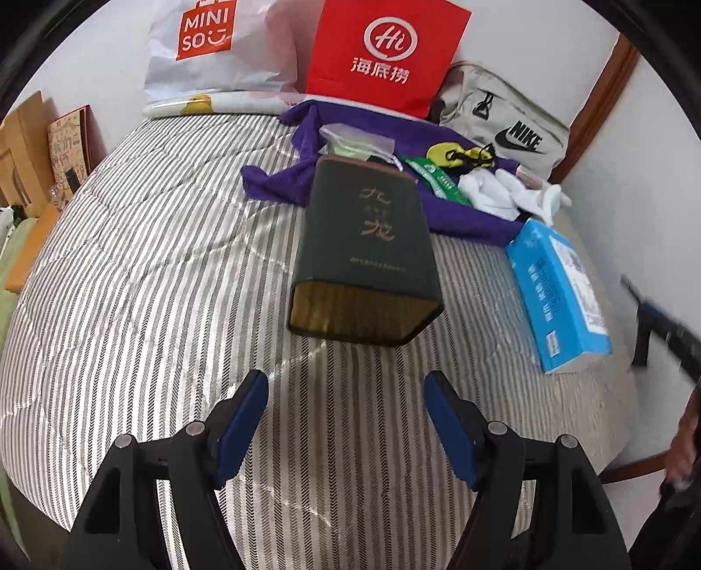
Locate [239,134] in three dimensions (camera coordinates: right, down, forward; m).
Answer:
(-0.137, -0.219, 0.276)

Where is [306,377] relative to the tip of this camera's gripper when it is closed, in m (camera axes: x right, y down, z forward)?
(-0.024, 0.009, 0.028)

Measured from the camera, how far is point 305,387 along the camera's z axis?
0.510ft

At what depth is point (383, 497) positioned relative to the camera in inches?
5.14

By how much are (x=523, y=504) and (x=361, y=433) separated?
0.163m

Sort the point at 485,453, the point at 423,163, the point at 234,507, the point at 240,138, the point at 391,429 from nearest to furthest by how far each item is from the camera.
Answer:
the point at 485,453 → the point at 234,507 → the point at 391,429 → the point at 240,138 → the point at 423,163

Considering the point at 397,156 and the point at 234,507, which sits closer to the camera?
the point at 234,507

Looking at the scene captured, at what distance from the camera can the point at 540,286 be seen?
0.216 metres

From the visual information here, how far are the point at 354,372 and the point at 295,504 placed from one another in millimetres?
91

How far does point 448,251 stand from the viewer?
9.83 inches

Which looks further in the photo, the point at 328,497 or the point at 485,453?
the point at 328,497

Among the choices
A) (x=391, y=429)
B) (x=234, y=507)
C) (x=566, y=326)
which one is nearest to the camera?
(x=234, y=507)

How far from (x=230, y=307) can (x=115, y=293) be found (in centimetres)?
9.9

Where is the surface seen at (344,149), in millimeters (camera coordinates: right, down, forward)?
(-2, -155, 237)

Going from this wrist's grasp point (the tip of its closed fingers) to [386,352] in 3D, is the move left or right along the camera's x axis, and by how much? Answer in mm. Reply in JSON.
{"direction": "right", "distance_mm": 27}

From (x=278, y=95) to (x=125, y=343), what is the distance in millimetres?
363

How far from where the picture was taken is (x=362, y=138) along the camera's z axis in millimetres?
255

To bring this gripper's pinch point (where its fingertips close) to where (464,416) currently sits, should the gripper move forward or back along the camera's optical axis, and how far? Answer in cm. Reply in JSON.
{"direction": "back", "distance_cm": 5.0}

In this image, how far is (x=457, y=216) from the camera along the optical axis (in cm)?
23.4

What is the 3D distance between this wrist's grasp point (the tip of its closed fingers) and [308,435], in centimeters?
4.7

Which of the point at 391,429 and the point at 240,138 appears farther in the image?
the point at 240,138

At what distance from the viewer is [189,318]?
0.156 meters

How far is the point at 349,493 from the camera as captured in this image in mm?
129

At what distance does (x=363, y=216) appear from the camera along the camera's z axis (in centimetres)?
14.5

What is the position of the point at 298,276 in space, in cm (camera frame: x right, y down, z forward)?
(-2.2, -1.3, 12.2)

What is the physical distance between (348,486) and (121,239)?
258 millimetres

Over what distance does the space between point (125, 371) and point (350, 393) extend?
0.150 metres
